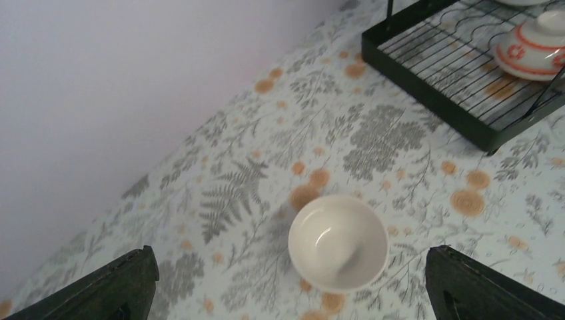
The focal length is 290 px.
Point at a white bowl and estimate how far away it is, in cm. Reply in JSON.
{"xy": [338, 243], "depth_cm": 38.0}
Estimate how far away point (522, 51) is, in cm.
42.3
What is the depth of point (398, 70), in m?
0.46
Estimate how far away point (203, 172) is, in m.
0.50
